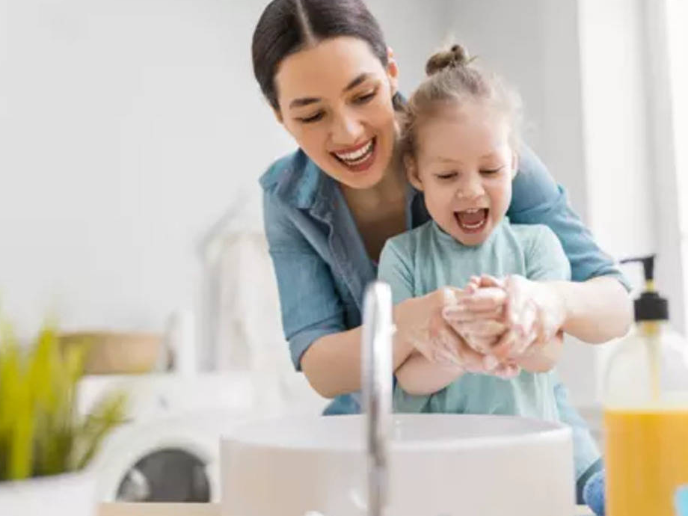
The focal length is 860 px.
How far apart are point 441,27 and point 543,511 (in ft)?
2.04

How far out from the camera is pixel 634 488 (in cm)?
39

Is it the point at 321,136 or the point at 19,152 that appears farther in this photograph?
the point at 19,152

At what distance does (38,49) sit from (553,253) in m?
1.16

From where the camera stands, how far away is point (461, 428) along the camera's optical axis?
0.48m

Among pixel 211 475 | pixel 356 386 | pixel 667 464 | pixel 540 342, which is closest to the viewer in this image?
pixel 667 464

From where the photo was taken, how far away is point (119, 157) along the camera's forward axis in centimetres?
163

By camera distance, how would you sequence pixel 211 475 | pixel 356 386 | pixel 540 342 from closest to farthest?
pixel 540 342
pixel 356 386
pixel 211 475

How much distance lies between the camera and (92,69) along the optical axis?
157cm

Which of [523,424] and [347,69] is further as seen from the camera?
[347,69]

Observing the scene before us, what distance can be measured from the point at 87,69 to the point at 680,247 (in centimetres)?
106

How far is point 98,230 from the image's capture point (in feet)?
5.28

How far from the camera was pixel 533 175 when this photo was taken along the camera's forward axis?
0.69 m

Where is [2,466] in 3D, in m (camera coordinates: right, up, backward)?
(-0.14, -0.08, -0.35)

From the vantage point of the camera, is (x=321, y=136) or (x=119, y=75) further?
(x=119, y=75)

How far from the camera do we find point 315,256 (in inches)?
28.6

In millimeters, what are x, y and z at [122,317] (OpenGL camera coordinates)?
(-423, -114, -1664)

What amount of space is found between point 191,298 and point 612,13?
0.97 m

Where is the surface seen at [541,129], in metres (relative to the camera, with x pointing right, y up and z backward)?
(0.24, 0.15, -1.02)

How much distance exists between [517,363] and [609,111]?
604 mm

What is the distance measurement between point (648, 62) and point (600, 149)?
21cm

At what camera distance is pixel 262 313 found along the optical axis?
1704 millimetres

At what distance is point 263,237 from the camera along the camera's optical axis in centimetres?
177
